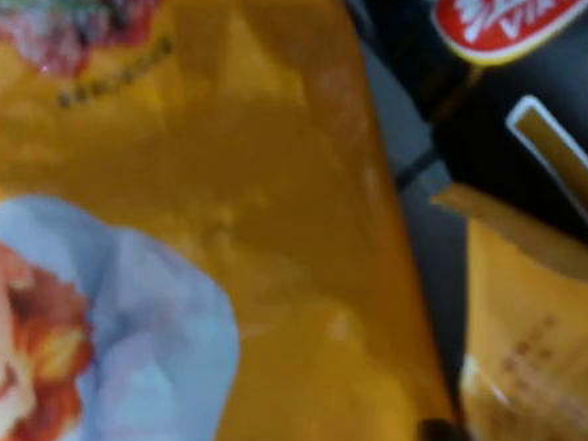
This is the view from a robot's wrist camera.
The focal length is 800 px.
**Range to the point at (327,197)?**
About 0.111 m

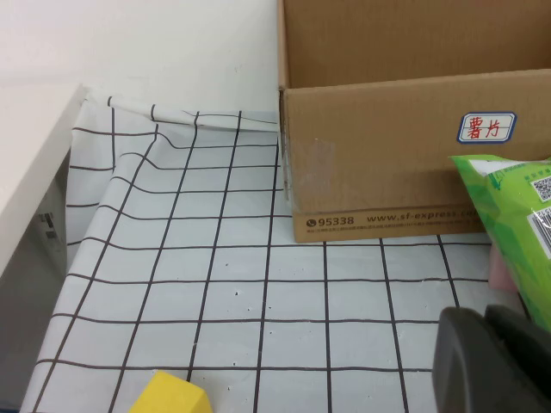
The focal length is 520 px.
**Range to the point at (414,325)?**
About 0.383 m

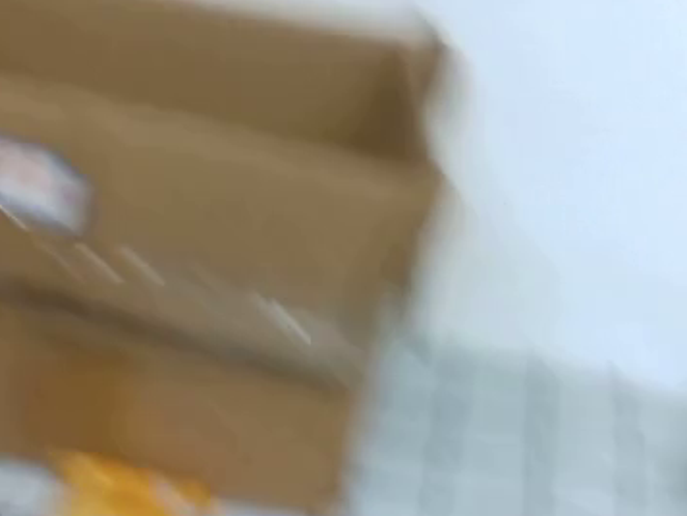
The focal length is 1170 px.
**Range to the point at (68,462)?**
About 0.500 m

